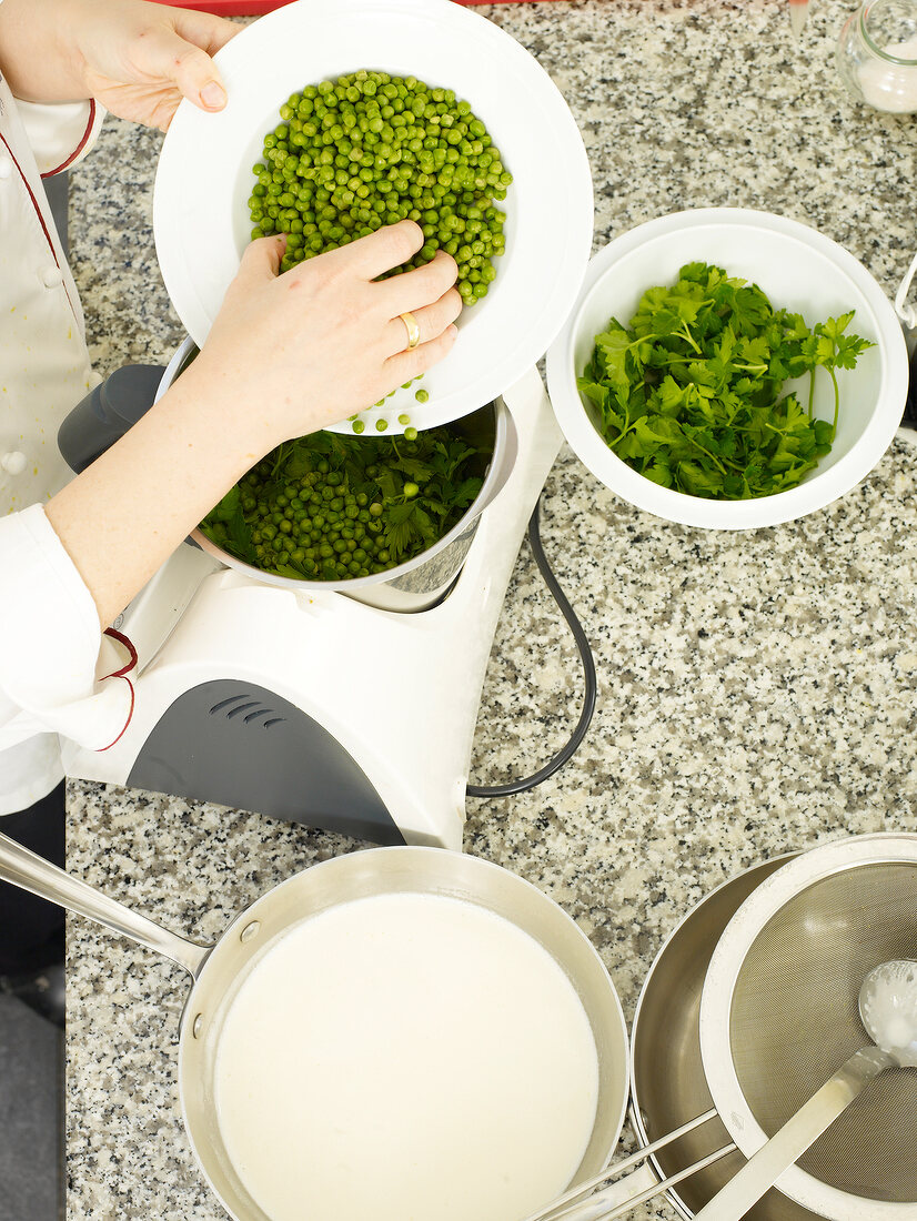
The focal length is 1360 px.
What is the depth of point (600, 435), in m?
0.99
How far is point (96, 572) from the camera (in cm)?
74.2
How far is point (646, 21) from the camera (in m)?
1.15
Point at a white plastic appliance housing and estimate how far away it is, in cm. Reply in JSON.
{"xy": [343, 658], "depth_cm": 83.0}
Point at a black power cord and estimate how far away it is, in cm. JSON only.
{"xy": [587, 680], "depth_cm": 104.3}
